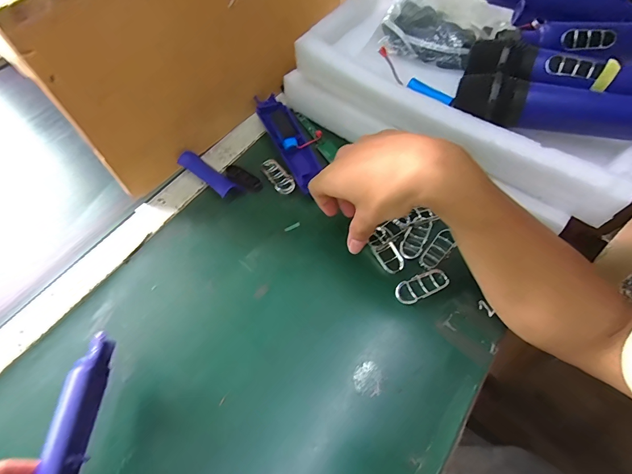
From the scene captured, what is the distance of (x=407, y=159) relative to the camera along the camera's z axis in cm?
24.5

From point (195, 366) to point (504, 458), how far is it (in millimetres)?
393

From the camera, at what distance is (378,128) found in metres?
0.401

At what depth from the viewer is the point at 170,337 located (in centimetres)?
33.1

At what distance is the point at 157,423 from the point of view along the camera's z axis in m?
0.295

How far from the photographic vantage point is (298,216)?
1.290 feet

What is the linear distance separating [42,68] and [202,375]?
0.907 ft

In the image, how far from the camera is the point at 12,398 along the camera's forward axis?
0.312 metres

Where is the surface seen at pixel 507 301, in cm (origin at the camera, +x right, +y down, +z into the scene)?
(15.5, 5.2, 28.9)

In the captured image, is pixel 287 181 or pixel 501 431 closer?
pixel 287 181

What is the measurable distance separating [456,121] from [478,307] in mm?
173

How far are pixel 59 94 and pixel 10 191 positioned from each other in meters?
0.286

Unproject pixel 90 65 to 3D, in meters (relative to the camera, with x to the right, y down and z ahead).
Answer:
(-0.191, -0.145, 0.307)

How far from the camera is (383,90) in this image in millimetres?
358

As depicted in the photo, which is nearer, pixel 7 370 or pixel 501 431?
pixel 7 370

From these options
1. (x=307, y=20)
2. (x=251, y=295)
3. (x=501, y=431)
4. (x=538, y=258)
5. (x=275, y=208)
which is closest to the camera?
(x=538, y=258)

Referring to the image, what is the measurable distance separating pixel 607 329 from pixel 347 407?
8.55 inches

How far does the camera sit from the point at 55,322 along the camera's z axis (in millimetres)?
349

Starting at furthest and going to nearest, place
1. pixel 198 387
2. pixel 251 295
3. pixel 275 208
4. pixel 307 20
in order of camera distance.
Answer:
pixel 307 20 → pixel 275 208 → pixel 251 295 → pixel 198 387

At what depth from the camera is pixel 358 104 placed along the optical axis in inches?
15.52

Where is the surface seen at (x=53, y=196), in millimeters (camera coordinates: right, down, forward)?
(-366, -56, 505)

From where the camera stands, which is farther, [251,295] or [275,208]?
[275,208]

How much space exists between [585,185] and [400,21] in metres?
0.263
